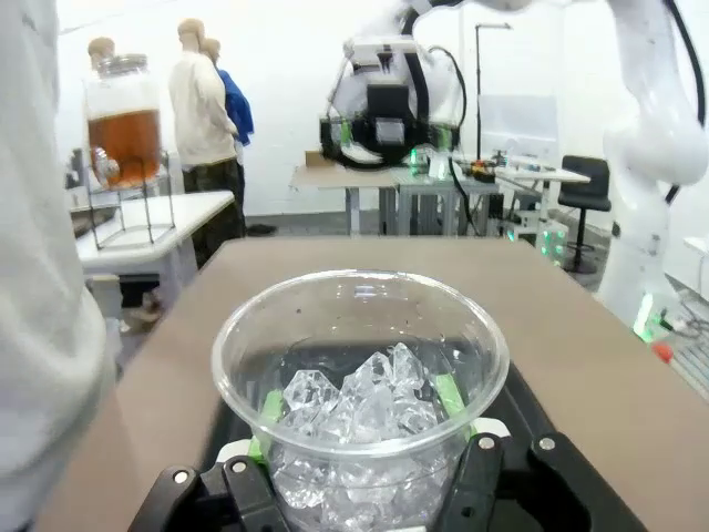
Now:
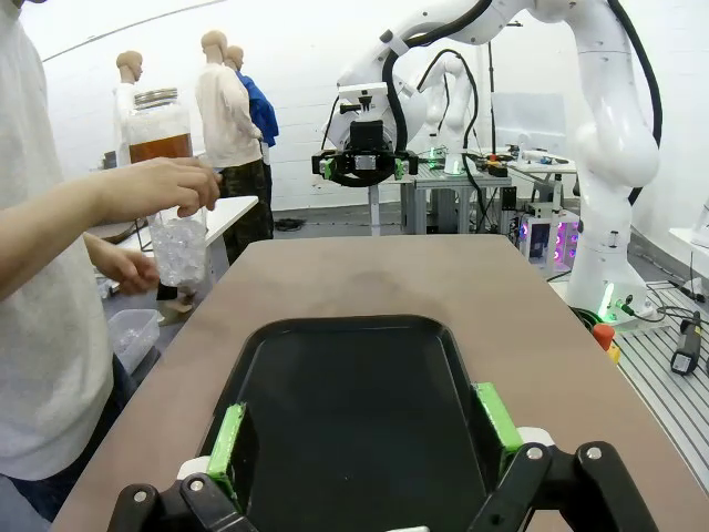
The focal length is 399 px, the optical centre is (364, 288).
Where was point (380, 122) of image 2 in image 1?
[405, 86]
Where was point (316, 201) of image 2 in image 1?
[289, 206]
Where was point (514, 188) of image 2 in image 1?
[501, 196]
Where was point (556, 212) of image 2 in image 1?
[543, 221]
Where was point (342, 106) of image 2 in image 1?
[356, 66]
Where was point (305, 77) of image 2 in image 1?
[283, 77]
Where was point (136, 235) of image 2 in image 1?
[92, 232]
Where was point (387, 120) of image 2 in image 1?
[410, 86]
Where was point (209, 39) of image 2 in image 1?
[187, 26]
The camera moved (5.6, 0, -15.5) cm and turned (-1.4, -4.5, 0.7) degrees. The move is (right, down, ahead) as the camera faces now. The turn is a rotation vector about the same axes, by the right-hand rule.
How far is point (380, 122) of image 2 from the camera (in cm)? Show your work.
Match in image 1: (405, 86)
Lens distortion: too large to triangulate
Depth by eye ~ 58.7 cm
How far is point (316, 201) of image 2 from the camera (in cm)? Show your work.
Match in image 1: (289, 206)
Lens distortion: small
With the camera's turn undone = (289, 206) rotated by (1.4, 4.5, -0.7) degrees = (320, 198)
Shift in x = 320 - 316 = 4 px, too small to triangulate
Depth by eye ~ 431.4 cm
